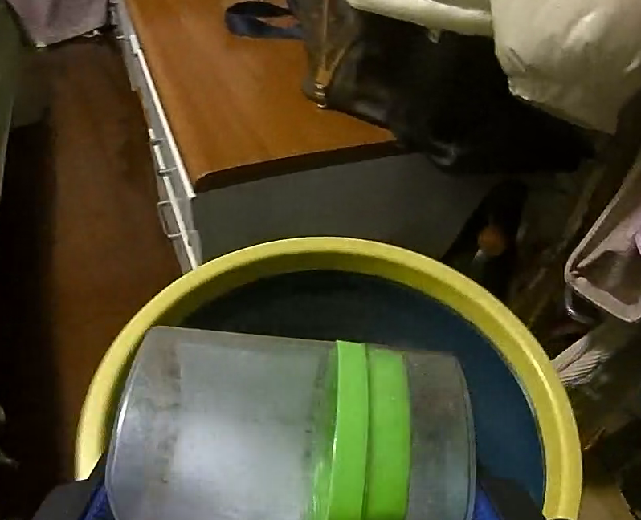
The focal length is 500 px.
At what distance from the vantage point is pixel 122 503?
0.081m

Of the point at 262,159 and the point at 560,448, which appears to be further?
the point at 262,159

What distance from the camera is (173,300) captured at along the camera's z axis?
24.4cm

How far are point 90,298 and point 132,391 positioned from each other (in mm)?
1155

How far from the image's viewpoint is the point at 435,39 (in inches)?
14.57

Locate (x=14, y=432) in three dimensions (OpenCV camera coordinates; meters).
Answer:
(-0.632, 0.346, 0.835)

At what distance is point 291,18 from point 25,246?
37.28 inches

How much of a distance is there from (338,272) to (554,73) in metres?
0.183

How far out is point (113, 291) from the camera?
3.731 feet

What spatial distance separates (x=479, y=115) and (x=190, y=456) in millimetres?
386

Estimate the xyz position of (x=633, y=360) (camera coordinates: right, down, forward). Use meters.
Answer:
(0.285, 0.082, 0.375)

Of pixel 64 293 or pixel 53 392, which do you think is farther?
pixel 64 293

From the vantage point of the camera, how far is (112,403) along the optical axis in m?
0.200

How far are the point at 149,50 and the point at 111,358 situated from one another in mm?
742

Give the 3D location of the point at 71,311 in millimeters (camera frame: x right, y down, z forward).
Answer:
(-602, 116, 1083)

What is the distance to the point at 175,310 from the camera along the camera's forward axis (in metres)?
0.245

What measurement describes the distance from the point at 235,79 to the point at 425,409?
692 millimetres

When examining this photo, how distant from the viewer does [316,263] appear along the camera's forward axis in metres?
0.280

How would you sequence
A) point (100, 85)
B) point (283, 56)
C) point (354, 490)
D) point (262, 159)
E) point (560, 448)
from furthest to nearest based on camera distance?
point (100, 85), point (283, 56), point (262, 159), point (560, 448), point (354, 490)

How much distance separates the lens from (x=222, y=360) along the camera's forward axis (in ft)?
0.319

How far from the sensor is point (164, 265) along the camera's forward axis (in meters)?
1.213

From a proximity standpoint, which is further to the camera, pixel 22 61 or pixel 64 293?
pixel 22 61

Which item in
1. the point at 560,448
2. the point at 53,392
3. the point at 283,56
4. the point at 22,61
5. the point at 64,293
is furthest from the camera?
the point at 22,61
